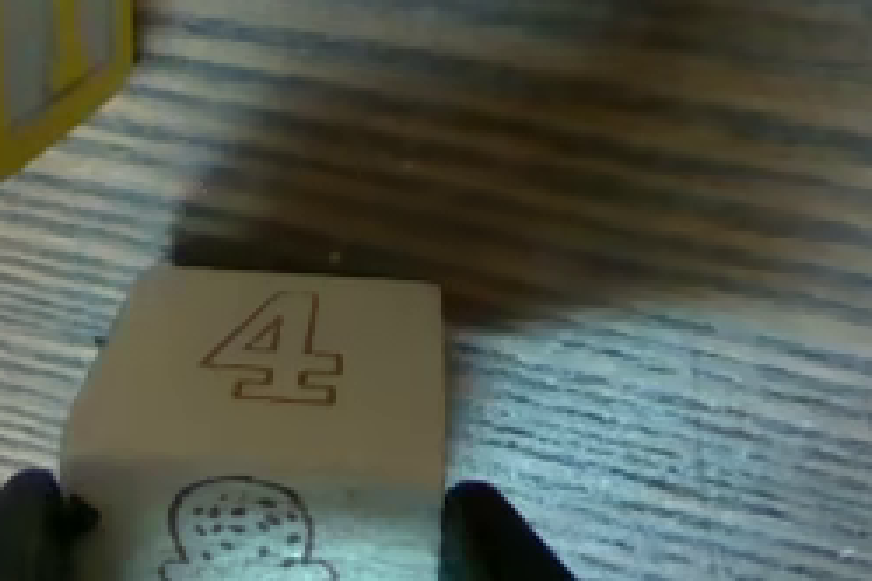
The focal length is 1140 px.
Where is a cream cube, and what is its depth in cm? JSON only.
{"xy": [253, 428], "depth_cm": 9.0}
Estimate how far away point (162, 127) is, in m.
0.114
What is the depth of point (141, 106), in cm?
11.4
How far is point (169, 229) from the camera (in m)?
0.118
